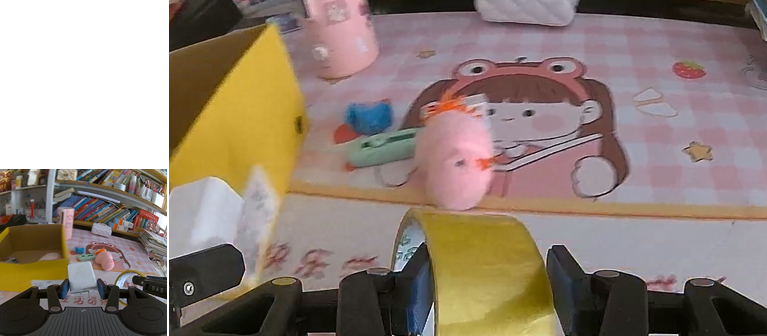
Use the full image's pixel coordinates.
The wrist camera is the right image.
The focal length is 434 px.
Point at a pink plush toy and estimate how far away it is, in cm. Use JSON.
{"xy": [454, 167], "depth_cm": 28.6}
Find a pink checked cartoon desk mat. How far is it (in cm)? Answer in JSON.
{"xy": [709, 69], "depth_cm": 43.1}
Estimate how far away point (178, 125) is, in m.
0.394
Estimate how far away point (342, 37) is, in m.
0.456
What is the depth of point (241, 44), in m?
0.349
